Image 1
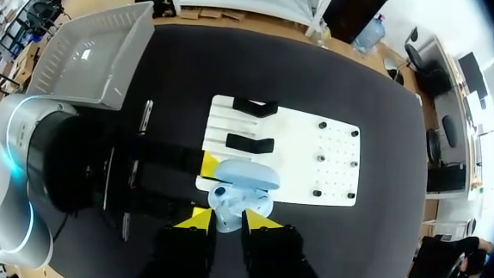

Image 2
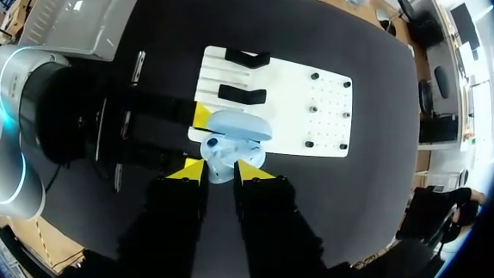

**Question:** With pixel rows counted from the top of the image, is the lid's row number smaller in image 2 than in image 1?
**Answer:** yes

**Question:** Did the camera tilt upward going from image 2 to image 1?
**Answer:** yes

